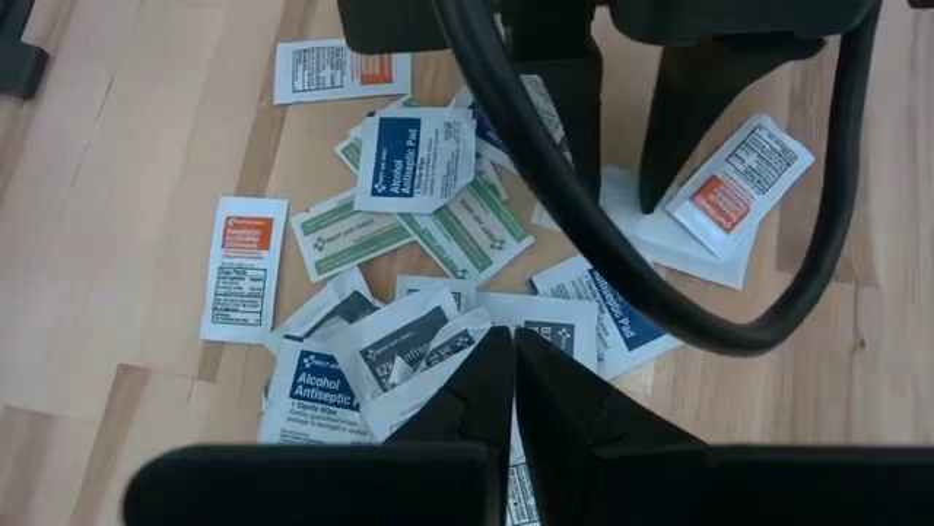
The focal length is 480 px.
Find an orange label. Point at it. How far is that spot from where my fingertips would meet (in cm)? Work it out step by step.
Where the fingertips would meet: pixel (514, 345), depth ~ 10.9 cm
Orange label: pixel (248, 231), depth ~ 20.6 cm
Forward = object depth - fingertip depth = 20.6 - 10.9 = 9.7 cm
Right of the fingertips ~ -10.6 cm
Down from the fingertips ~ -3.3 cm
Total distance = sqrt(forward**2 + right**2 + down**2) = sqrt(9.7**2 + (-10.6)**2 + (-3.3)**2) = 14.7 cm
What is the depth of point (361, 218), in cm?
20.4
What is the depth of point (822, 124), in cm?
20.3
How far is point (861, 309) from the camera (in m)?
0.19
